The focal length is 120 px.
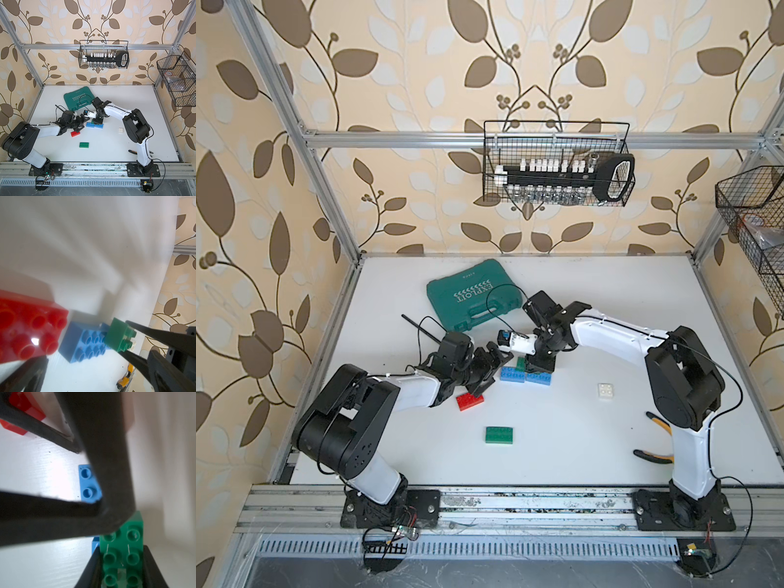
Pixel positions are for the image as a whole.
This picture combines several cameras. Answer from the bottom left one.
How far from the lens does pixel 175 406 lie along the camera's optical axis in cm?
10.2

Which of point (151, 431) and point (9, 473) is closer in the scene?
point (151, 431)

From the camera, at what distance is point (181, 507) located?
0.368 feet

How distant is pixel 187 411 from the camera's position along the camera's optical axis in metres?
0.101

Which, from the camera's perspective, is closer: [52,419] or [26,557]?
[52,419]

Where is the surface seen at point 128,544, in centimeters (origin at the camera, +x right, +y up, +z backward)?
(2.1, -3.5, -7.7)

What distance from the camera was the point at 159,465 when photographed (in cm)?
11.1

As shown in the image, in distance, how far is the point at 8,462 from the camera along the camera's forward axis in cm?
13.8

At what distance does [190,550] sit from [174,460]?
0.097m

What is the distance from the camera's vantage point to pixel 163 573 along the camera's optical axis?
0.125 meters

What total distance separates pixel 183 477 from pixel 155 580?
0.314 feet

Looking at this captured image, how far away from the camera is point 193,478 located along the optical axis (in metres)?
0.107

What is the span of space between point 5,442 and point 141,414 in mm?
140

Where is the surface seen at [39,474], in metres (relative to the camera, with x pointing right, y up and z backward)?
(-0.058, 0.015, -0.134)

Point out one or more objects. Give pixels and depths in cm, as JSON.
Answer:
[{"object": "green brick", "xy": [123, 548], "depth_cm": 7.8}]

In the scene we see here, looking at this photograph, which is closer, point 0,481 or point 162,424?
point 162,424

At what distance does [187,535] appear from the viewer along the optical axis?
11.5 centimetres
